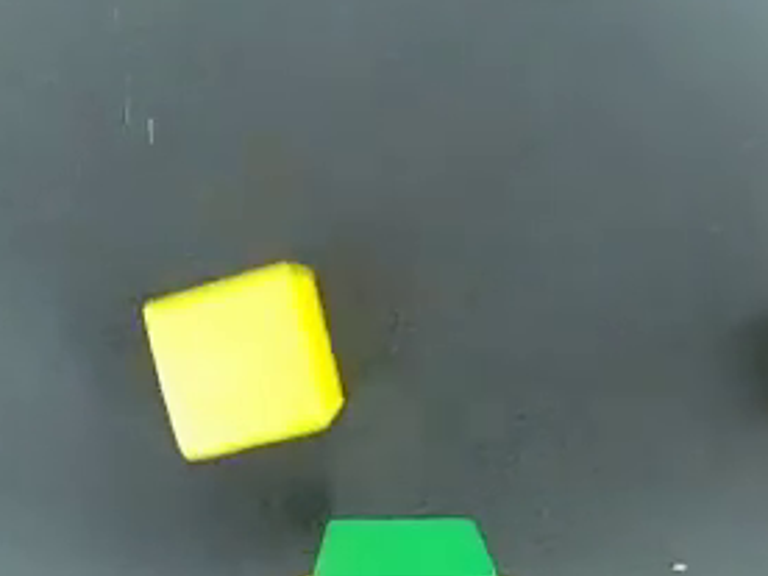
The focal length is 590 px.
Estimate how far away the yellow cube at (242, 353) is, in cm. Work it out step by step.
Physical size ≈ 3.2 cm
Endpoints: (224, 279), (266, 447)
Size in the image = √((266 − 224)² + (447 − 279)²) = 173 px
Distance from the camera = focal length × physical size / size in the image = 590 × 3.2 / 173 = 10.9 cm
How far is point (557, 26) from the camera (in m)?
0.126
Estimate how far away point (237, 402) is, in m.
0.107
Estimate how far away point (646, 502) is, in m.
0.138
